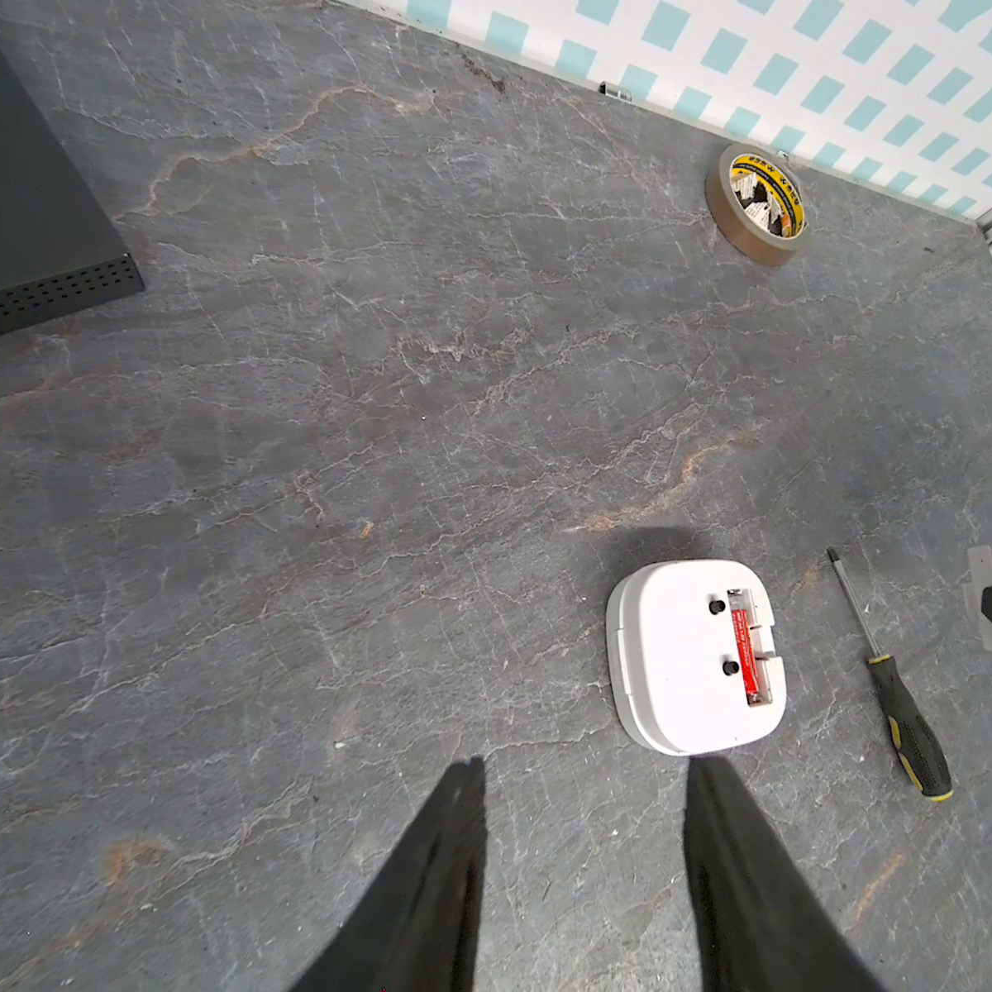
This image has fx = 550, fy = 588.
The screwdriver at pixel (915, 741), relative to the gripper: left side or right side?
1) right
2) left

1

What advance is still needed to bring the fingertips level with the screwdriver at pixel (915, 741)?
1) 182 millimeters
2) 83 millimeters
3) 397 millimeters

1

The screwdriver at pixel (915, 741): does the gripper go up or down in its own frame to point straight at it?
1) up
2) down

2

